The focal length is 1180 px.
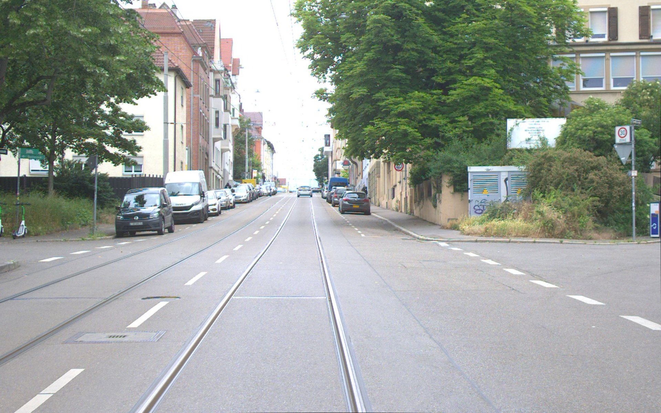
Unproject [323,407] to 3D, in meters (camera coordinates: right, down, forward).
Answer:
(-0.03, 1.45, 8.36)

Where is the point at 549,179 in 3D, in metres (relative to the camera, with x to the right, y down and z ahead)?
(8.33, -0.84, 44.34)

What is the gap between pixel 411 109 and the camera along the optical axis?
166 feet

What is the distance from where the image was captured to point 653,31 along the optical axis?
216 ft

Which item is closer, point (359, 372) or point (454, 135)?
point (359, 372)

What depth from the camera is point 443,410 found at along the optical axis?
8.28 m

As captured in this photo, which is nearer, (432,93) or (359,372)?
(359,372)

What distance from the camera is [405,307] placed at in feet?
52.3

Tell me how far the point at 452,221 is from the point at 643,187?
882 centimetres

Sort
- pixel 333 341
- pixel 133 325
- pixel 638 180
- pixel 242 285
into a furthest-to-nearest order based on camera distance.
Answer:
pixel 638 180 → pixel 242 285 → pixel 133 325 → pixel 333 341

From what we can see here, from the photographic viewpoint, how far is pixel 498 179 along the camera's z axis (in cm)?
4628

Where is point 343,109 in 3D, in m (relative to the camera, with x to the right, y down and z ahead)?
(0.73, -4.56, 58.61)

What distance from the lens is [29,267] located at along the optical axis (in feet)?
76.9

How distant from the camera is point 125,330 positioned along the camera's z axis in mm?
12957

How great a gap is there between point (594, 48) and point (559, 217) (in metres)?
24.2

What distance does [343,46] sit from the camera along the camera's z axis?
55.1 metres

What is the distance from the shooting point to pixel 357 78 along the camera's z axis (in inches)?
2108

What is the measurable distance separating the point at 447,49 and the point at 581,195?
17408 millimetres

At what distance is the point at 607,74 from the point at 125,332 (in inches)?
2079

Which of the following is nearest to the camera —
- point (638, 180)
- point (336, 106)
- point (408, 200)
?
point (638, 180)

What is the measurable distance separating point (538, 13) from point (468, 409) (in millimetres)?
44763

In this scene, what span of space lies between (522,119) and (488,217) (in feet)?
24.0

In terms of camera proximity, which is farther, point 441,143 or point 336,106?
point 336,106
